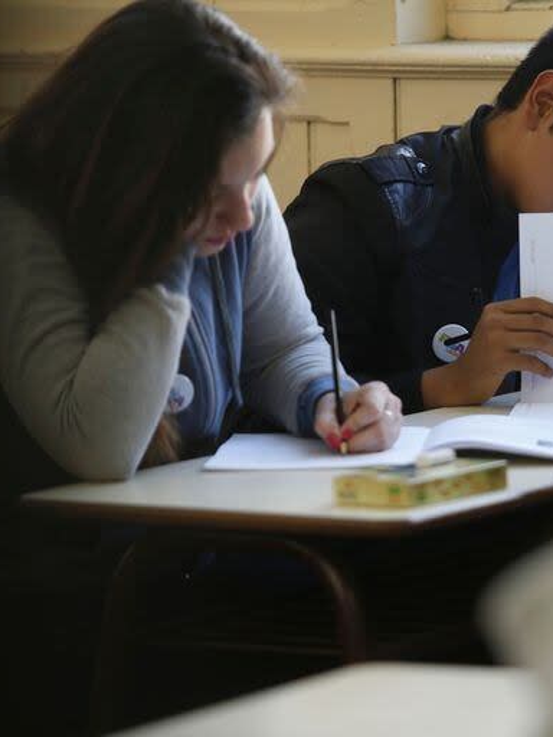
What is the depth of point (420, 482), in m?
3.31
